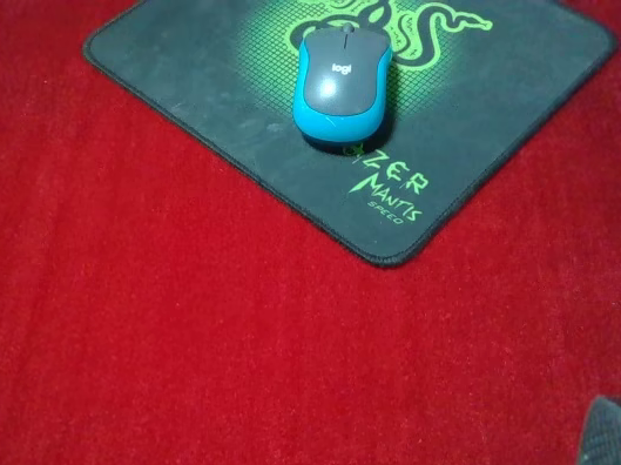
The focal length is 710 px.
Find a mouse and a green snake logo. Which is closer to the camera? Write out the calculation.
Mouse: pixel (345, 61), depth ≈ 42.3 cm
Green snake logo: pixel (413, 32), depth ≈ 48.4 cm
Comparison: 42.3 < 48.4
Answer: mouse
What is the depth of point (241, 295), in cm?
39.2
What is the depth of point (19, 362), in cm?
37.7
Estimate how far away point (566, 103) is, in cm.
45.2
